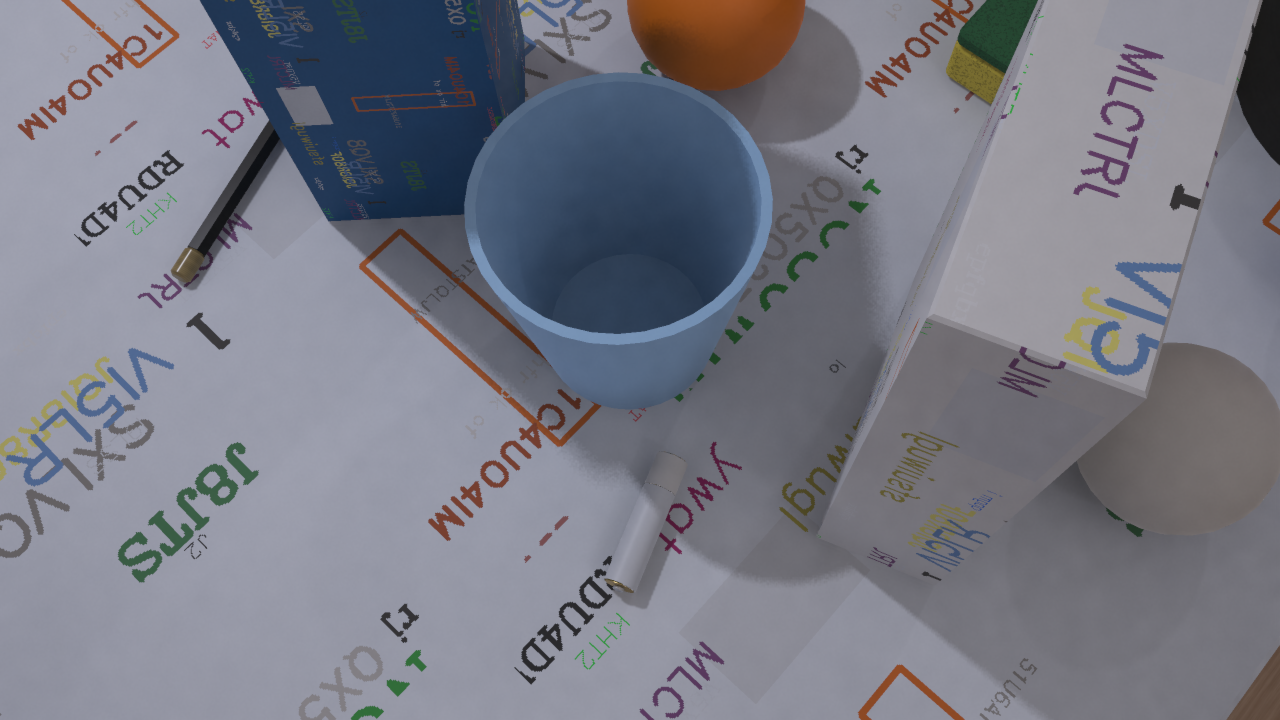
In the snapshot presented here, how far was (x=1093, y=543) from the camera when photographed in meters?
0.360

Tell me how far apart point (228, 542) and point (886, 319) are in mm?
226

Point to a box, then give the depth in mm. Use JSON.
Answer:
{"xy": [1043, 275], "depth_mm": 204}

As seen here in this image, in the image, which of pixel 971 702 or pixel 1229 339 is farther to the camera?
pixel 1229 339

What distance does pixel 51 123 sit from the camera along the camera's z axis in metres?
0.427

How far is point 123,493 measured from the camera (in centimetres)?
37.5

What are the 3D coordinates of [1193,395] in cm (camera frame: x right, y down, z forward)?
(15.2, 1.0, 31.8)

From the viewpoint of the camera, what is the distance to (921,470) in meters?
0.272

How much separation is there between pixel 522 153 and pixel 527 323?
56 mm

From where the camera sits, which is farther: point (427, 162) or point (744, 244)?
point (427, 162)

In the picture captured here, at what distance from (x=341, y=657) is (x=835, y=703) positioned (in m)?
0.150

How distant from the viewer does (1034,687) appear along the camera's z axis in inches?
13.58

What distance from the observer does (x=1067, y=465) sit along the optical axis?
235 millimetres

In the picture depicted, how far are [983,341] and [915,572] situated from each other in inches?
6.54

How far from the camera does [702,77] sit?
1.299 feet

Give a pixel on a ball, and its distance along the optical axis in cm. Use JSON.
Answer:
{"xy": [1190, 446], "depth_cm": 31.5}

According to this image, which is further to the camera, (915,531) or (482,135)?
(482,135)

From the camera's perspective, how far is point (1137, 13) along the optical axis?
224mm

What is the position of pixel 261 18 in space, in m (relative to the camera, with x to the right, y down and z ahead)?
(-0.100, -0.090, 0.305)
